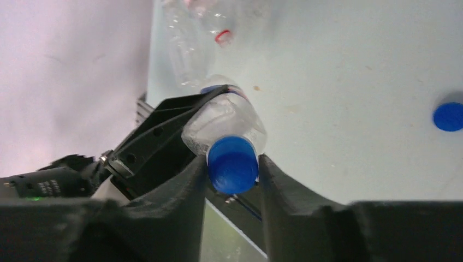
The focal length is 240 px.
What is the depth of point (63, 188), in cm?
21.5
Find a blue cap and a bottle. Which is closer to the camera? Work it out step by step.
Blue cap: at (232, 159), depth ≈ 13.3 cm
Bottle: at (213, 125), depth ≈ 18.0 cm
Depths: 13.3 < 18.0
Answer: blue cap
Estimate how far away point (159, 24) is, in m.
0.591
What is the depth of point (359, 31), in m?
0.291
